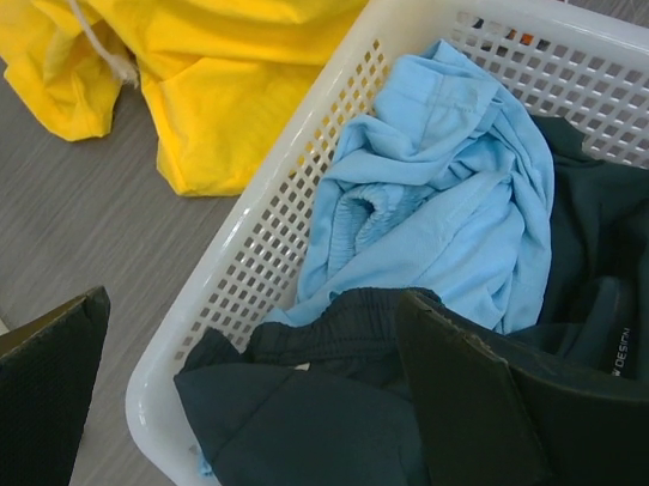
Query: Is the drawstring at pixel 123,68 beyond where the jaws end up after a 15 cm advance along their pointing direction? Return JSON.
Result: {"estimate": true}
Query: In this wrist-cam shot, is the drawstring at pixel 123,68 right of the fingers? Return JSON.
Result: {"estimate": false}
